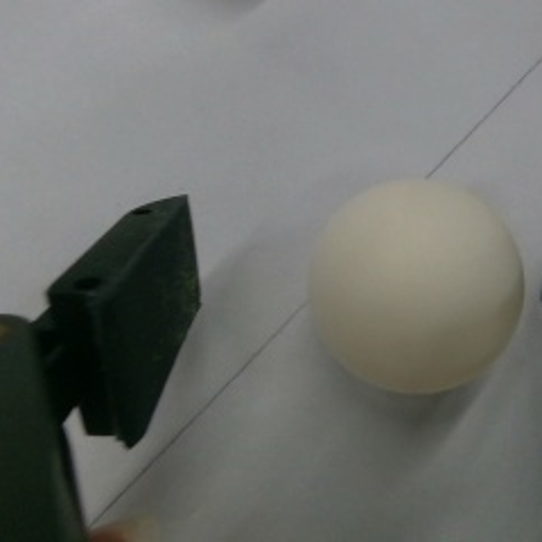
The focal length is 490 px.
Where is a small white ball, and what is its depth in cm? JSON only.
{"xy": [416, 285], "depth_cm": 7.6}
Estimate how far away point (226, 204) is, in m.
0.117
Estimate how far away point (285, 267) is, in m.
0.113
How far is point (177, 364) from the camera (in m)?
0.105
